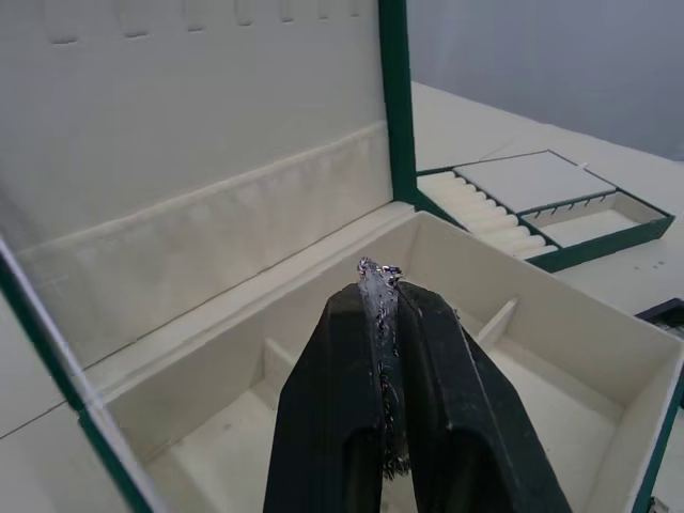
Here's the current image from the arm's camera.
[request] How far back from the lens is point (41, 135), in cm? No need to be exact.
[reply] Measured from the camera, point (41, 135) is 15 cm away.
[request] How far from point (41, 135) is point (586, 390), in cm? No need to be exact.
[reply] Between point (586, 390) and point (41, 135), the distance is 29 cm.
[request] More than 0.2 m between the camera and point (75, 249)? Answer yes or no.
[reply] No
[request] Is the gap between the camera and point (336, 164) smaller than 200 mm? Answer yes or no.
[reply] No
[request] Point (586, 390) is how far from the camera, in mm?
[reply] The camera is separated from point (586, 390) by 244 mm.
